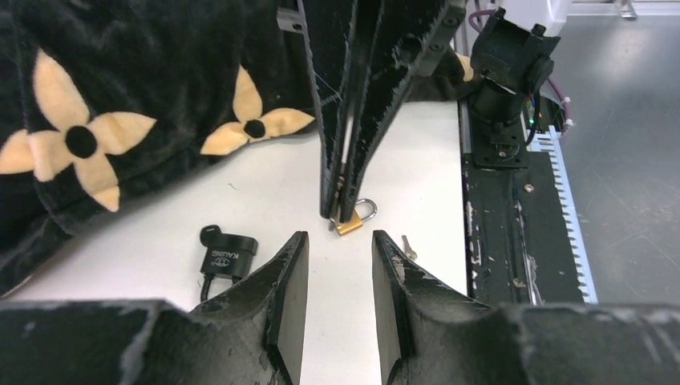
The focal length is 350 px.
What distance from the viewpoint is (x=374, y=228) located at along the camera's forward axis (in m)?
0.428

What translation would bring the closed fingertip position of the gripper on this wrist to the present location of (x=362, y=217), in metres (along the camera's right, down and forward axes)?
(0.024, 0.012, 0.284)

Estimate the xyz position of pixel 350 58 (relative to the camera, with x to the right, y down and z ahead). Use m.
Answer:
(0.002, -0.044, 0.114)

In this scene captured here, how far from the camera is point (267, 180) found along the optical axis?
1.565 ft

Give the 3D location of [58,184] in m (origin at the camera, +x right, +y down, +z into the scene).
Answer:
(-0.315, -0.010, 0.376)

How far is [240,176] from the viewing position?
0.484 m

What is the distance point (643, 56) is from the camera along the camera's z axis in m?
0.551

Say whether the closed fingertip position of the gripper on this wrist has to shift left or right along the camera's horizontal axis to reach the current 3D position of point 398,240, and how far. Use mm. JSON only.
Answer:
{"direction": "right", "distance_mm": 66}

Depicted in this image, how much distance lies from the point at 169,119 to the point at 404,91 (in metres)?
0.371

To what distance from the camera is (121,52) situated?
369 mm

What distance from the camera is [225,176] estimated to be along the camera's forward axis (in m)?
0.486

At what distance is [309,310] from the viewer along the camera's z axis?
1.250ft

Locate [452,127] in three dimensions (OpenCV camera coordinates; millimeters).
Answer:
(156, -95, 503)

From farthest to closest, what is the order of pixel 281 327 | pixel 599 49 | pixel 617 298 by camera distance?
pixel 599 49 > pixel 617 298 > pixel 281 327

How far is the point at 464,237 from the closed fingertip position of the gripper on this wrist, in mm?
308

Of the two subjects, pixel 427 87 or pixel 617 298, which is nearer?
pixel 617 298

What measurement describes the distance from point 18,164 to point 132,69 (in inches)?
6.08

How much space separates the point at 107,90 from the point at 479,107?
0.459 meters

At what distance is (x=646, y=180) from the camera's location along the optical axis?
433 millimetres

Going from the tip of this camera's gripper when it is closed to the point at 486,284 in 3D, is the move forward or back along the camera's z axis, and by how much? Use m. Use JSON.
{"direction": "forward", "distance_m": 0.232}

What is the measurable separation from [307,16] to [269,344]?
0.094 m

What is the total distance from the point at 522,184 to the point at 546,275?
0.119 m

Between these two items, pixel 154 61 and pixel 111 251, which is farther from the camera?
pixel 111 251

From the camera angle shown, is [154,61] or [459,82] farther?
[459,82]

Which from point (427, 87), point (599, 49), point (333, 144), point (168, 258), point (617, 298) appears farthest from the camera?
point (599, 49)

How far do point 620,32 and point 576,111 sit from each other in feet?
0.724

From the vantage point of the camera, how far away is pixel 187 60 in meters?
0.395
